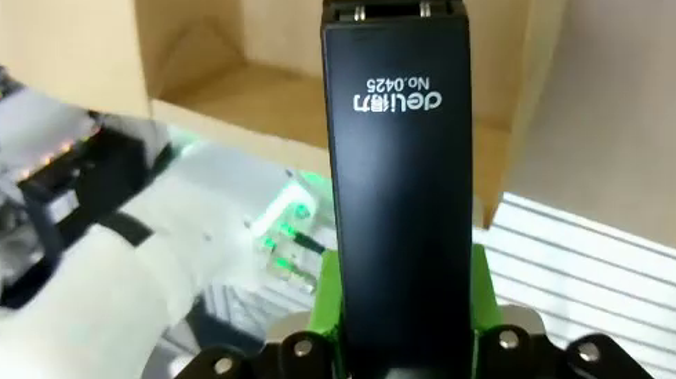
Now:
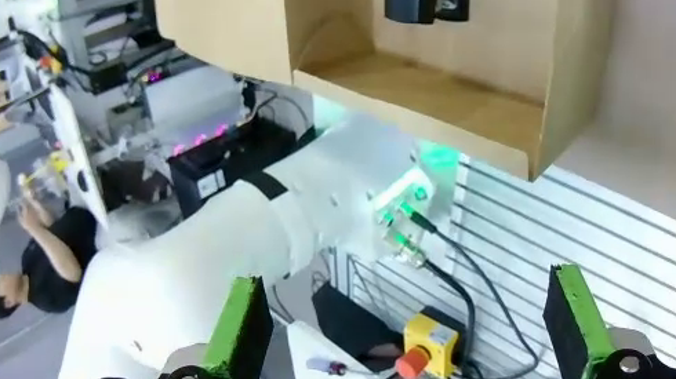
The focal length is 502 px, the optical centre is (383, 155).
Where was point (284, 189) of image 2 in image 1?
[150, 231]
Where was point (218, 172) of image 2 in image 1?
[70, 193]
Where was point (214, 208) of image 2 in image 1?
[76, 267]
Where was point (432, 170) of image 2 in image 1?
[312, 183]
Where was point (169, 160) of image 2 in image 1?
[19, 184]
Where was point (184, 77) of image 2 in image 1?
[25, 94]
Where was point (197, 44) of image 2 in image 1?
[30, 73]
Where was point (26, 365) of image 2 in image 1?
out of view
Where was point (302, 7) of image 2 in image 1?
[157, 17]
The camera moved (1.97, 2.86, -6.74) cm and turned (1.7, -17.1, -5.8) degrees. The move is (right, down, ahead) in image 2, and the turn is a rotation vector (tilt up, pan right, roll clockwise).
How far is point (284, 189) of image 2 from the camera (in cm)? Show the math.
Match in image 1: (150, 231)
Lens distortion: too large to triangulate
Depth ≈ 50.1 cm
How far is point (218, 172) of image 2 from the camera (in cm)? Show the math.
Match in image 1: (70, 193)
Lens distortion: too large to triangulate
Depth ≈ 188.1 cm
